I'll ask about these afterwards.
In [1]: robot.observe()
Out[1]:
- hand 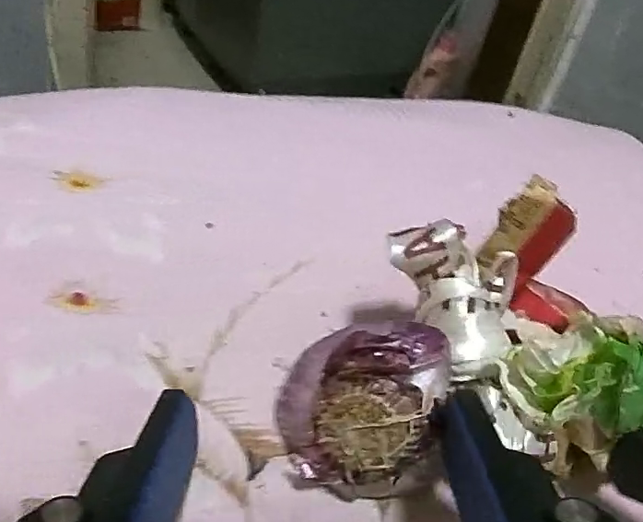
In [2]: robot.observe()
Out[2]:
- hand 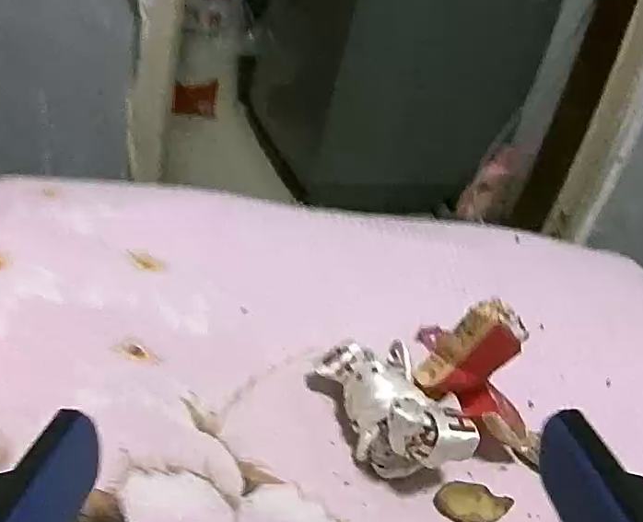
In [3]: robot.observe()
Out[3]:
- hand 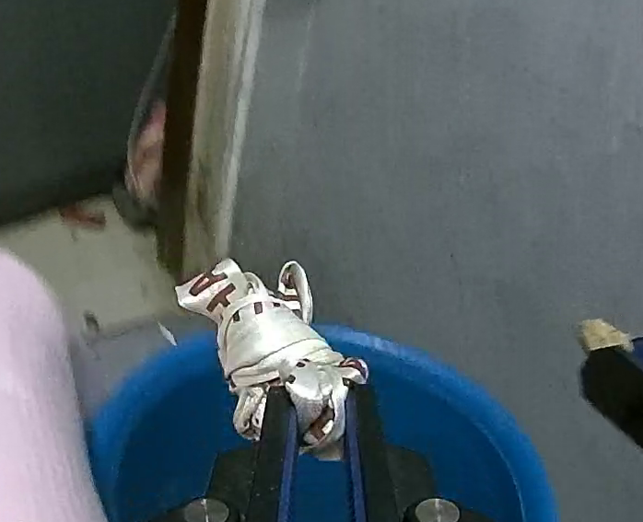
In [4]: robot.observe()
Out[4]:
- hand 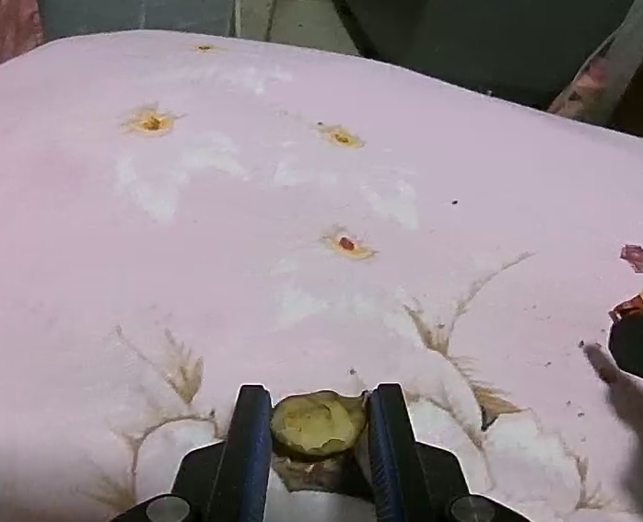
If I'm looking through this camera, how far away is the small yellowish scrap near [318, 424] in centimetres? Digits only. 12.1
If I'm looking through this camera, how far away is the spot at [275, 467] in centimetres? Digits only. 11.9
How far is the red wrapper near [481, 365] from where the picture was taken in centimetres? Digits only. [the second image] 19.1
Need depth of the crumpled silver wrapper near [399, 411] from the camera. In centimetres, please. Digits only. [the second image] 15.7
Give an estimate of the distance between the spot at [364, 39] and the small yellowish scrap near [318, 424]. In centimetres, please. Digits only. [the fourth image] 123.4
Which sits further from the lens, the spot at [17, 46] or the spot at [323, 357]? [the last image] spot at [17, 46]
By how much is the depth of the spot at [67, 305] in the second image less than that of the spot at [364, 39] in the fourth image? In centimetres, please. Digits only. 102.4
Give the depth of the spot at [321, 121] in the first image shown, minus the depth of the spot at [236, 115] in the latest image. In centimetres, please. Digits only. 4.6
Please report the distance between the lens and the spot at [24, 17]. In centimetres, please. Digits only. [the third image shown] 81.8
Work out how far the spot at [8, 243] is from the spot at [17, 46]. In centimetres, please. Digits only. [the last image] 32.6
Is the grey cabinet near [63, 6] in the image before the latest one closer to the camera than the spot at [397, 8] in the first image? yep
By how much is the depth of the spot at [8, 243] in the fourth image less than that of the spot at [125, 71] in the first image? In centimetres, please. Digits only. 105.7
